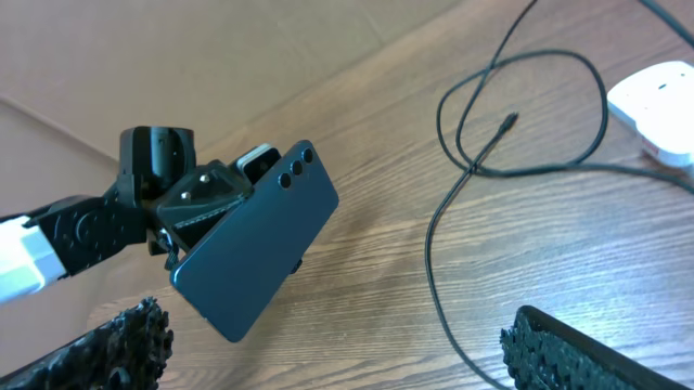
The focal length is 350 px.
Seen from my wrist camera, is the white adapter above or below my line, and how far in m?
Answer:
0.018 meters up
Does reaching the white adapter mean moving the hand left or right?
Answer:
right
